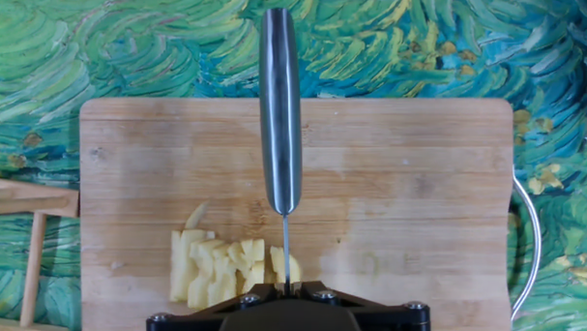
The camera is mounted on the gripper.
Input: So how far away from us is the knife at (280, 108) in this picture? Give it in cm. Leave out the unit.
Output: 16.0
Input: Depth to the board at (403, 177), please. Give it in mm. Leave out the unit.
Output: 343
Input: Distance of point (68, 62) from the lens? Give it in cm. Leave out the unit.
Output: 35.3
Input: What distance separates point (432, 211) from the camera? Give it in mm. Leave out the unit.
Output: 344
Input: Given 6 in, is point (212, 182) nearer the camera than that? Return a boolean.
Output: False
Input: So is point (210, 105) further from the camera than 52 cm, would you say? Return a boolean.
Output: False
